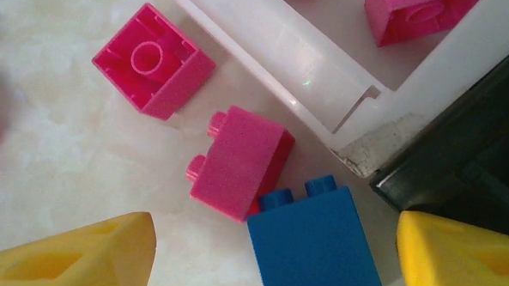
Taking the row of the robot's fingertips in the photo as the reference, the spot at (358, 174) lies above it.
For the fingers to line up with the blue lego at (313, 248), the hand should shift 0.4 inches to the right.
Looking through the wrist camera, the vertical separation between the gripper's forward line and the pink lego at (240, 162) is 0.4 inches up.
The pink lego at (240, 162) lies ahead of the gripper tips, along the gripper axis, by 0.6 inches.
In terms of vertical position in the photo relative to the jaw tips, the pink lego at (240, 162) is further up.
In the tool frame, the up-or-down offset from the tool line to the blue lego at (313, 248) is 0.2 inches down.
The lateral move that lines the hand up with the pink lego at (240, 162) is 0.4 inches to the left.
